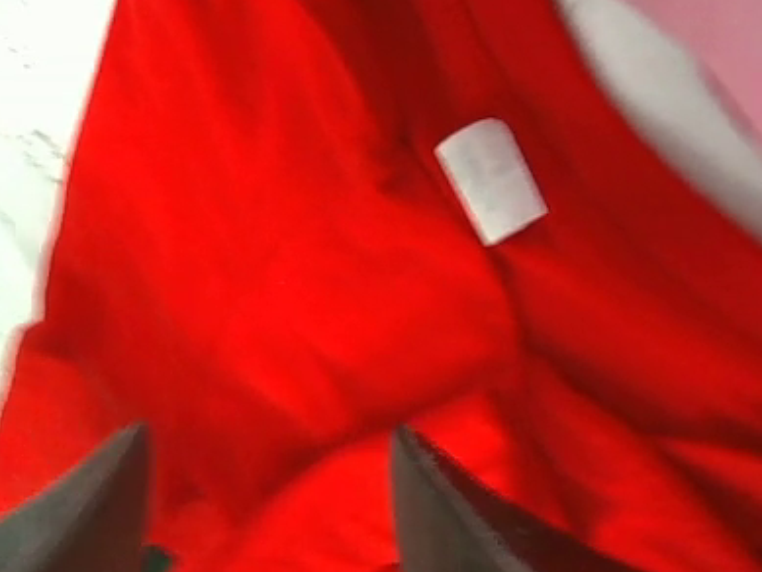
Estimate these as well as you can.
the white label - width (cm): 1.5
longest side of the white label (cm): 2.5
the white label camera distance (cm): 16.6
